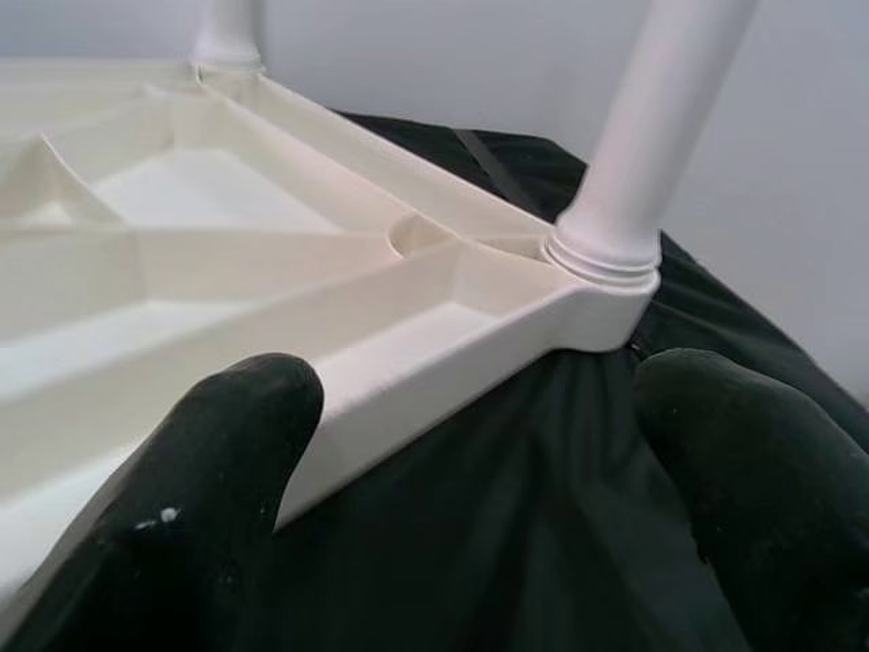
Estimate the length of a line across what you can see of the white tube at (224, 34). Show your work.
Physical size ~ 3.5 cm
Edges: (200, 34), (254, 34)
Size in the image = 254 - 200 = 54 px
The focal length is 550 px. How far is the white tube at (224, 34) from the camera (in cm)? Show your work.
Distance = focal length * physical size / size in the image = 550 * 3.5 / 54 = 35.6 cm
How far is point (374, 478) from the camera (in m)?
0.152
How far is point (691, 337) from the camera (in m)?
0.253
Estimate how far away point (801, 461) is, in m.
0.064
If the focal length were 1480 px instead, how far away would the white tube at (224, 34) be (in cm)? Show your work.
Distance = focal length * physical size / size in the image = 1480 * 3.5 / 54 = 95.9 cm
